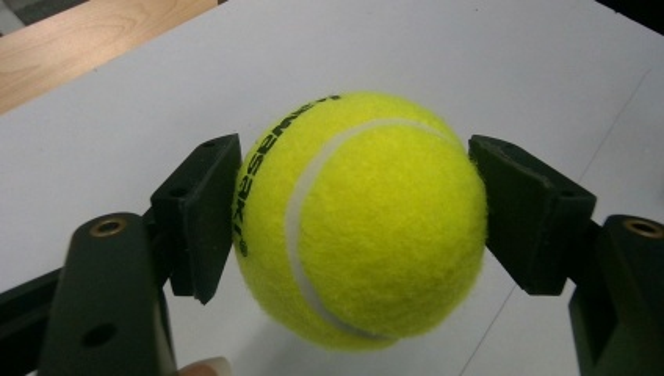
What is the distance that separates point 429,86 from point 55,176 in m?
0.259

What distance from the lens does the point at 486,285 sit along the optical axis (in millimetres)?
196

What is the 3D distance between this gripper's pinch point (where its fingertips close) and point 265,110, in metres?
0.148

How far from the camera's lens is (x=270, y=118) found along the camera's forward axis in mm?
234

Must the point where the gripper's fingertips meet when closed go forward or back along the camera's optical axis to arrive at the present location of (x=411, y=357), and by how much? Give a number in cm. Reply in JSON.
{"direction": "forward", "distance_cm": 6.6}

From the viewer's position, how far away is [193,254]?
7.5cm

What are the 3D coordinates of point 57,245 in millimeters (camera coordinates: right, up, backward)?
(-148, -31, -182)

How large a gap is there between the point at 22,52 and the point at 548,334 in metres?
0.421

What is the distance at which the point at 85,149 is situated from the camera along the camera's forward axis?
0.210 metres

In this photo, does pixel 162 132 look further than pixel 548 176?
Yes

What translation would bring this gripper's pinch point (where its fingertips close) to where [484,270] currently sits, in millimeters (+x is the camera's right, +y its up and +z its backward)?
(85, -53, -92)

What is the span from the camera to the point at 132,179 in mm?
204

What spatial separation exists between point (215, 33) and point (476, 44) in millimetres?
221

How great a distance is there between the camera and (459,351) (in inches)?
7.01

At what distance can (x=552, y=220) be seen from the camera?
0.074 m

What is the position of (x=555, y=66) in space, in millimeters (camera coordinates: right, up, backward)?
(194, 106, -294)

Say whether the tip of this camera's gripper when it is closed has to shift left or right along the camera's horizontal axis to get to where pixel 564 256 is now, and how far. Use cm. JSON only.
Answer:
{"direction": "right", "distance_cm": 4.9}

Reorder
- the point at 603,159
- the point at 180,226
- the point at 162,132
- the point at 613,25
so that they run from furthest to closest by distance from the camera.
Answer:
1. the point at 613,25
2. the point at 603,159
3. the point at 162,132
4. the point at 180,226

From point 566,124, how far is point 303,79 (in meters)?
0.207

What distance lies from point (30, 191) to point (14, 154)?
0.102ft

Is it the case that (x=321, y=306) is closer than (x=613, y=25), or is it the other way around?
(x=321, y=306)

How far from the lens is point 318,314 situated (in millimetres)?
64

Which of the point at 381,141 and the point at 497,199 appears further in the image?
the point at 497,199

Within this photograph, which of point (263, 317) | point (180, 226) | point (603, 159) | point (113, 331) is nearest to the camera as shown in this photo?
point (113, 331)

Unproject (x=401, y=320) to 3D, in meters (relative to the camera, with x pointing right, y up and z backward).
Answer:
(0.013, -0.025, -0.065)

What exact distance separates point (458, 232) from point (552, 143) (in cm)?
23.9

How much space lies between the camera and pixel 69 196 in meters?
0.195
